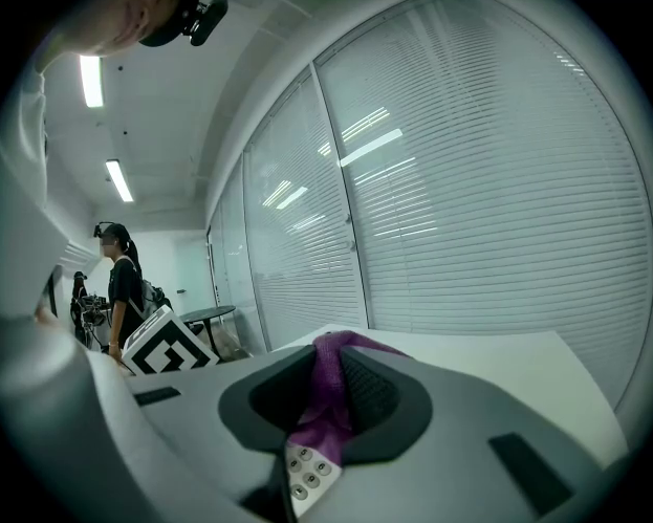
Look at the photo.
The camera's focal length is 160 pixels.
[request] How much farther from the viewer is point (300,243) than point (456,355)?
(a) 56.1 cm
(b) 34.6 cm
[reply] (a)
